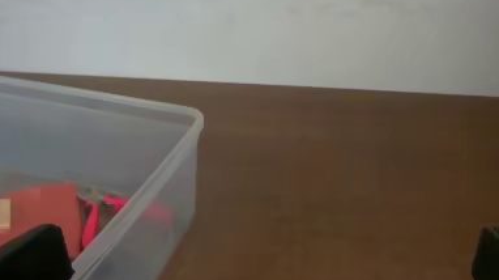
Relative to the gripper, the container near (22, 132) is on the left.
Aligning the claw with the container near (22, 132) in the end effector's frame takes 232 mm to the left and 131 mm down.
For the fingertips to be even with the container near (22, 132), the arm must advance 272 mm.
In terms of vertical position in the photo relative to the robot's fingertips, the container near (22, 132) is further up.
